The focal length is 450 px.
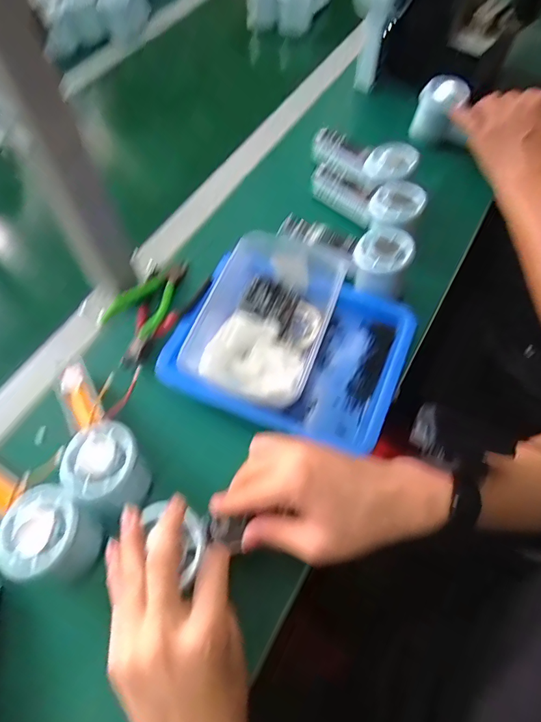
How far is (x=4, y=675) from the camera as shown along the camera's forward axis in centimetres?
34.3

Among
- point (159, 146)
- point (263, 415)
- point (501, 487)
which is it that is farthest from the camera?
point (159, 146)

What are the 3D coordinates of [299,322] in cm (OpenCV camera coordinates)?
(3.0, -4.1, 47.3)

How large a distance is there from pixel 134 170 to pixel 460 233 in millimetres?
1180

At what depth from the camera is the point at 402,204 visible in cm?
50.7

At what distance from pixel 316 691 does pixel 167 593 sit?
0.825ft

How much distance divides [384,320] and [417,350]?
29.0 cm

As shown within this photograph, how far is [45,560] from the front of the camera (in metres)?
0.317

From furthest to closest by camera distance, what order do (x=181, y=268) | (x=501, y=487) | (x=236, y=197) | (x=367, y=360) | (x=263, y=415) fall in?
(x=236, y=197)
(x=181, y=268)
(x=367, y=360)
(x=263, y=415)
(x=501, y=487)

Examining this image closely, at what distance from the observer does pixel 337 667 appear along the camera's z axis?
1.420ft

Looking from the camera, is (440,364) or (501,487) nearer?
(501,487)

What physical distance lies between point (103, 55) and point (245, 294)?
63.1cm

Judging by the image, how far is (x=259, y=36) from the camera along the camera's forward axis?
2.726 ft

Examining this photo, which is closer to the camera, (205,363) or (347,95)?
(205,363)

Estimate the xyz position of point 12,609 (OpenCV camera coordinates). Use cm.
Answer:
(-21.0, 20.1, 36.4)

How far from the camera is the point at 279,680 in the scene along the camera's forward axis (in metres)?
0.423

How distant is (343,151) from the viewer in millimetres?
573

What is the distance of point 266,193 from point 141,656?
0.781 metres

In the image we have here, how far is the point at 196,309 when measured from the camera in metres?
0.451

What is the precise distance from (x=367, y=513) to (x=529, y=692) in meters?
0.132

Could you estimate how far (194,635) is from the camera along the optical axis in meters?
0.257

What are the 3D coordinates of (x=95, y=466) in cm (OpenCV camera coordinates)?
(-13.5, 8.1, 34.7)

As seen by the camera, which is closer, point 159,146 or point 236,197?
point 236,197
